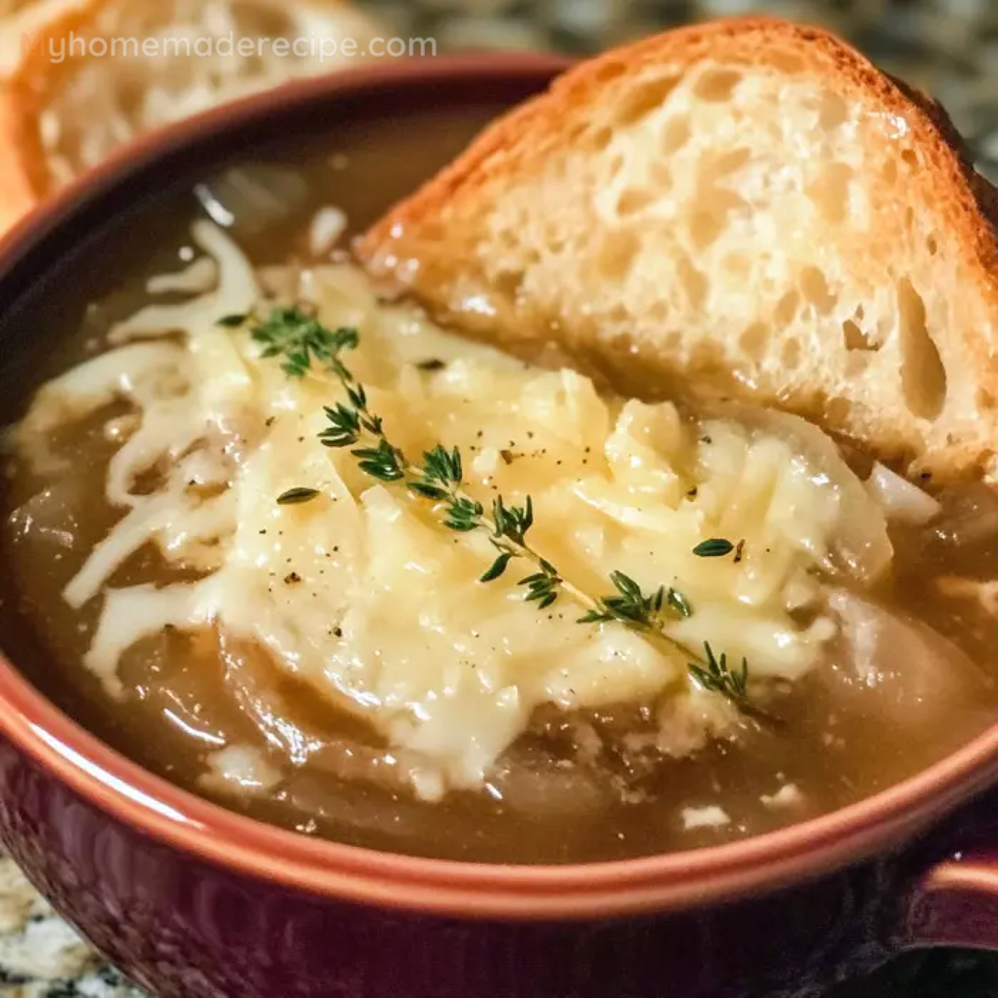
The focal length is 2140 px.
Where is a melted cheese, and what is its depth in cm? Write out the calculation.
Location: (398, 552)
Edge pixels: (20, 431), (819, 602)
Apparent span = √((819 - 20)² + (602 - 431)²) = 817 px
Physical span ≈ 9.1 cm
Depth = focal length × physical span / apparent span = 2140 × 9.1 / 817 = 23.8 cm
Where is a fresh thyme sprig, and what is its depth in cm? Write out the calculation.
Location: (472, 512)
Edge pixels: (220, 320), (772, 717)
Apparent span = √((772 - 220)² + (717 - 320)²) = 680 px
Physical span ≈ 7.5 cm
Depth = focal length × physical span / apparent span = 2140 × 7.5 / 680 = 23.6 cm
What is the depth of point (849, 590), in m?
0.24
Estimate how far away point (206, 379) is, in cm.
26.4
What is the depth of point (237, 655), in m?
0.23
